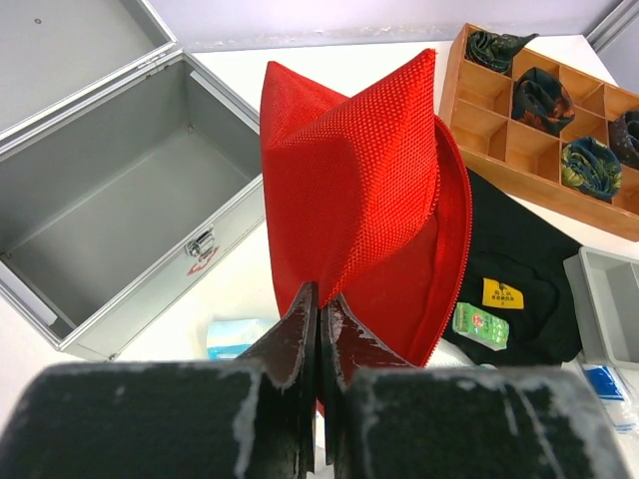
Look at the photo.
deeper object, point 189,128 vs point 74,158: point 189,128
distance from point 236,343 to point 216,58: 15 inches
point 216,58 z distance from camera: 21 inches
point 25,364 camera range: 14 inches
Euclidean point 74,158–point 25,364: 8 inches
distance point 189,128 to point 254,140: 5 inches
